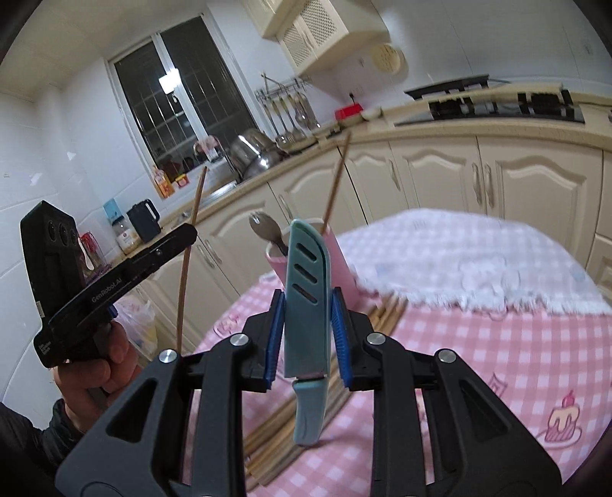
The sheathed teal knife near (306, 306) sits 114 mm from the camera.
The table near (497, 344) sits 148 mm from the camera.
Seen from the camera, the spoon near (264, 229) lies at a depth of 294 mm.
Looking through the camera, the spot at (406, 48) is about 943 mm away.
In camera coordinates, the spot at (396, 366) has a depth of 63 mm.
From the viewpoint, the spot at (308, 206) is farther than the spot at (117, 290) by approximately 1133 mm.
The spot at (417, 183) lies at roughly 853 mm from the camera.
In camera coordinates, the spot at (419, 272) has a depth of 279 mm.
